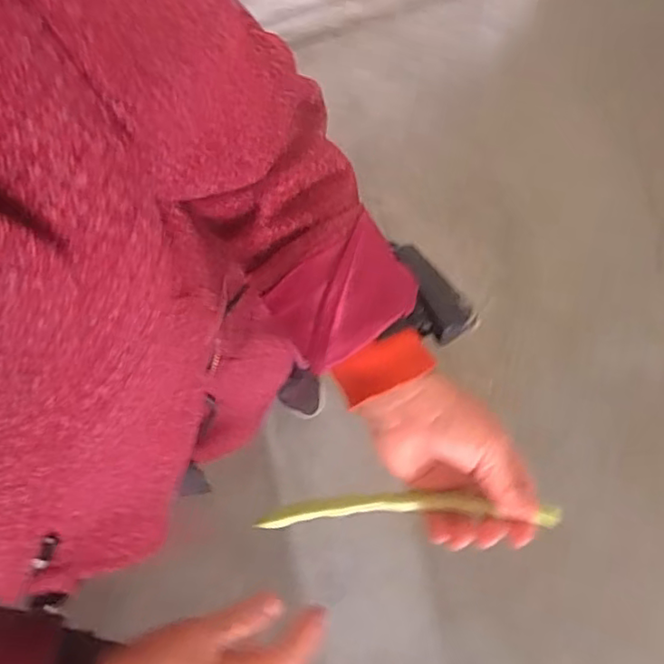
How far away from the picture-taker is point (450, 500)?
40.0cm

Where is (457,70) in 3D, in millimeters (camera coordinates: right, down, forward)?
(299, -619, 1372)

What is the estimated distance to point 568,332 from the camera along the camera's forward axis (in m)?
1.33

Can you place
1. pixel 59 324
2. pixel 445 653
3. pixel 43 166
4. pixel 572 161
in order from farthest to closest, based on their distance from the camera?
pixel 572 161 → pixel 445 653 → pixel 59 324 → pixel 43 166

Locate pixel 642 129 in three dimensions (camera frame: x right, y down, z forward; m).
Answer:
(0.912, -0.596, 1.685)

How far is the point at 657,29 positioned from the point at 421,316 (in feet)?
5.33

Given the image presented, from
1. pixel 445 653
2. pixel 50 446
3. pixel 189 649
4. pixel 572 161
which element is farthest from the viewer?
pixel 572 161

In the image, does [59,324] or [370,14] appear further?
[370,14]

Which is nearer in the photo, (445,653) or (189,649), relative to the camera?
(189,649)

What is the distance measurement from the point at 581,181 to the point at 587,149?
0.09 meters

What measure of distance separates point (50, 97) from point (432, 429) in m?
0.28

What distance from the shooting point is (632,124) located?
1.69 m

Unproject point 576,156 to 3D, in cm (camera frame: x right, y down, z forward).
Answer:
(57.8, -41.6, 136.9)

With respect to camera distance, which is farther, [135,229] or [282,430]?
[282,430]

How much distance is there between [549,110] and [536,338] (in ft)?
1.72

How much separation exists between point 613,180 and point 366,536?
1.04 m

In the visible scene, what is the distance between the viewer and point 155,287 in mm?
202

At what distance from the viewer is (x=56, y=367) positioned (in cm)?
19.4

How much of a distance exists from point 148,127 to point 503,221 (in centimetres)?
119.2

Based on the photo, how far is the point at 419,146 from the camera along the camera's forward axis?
1323mm

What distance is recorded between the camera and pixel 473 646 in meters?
1.22

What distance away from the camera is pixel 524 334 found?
4.353 ft

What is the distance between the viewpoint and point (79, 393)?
207 millimetres
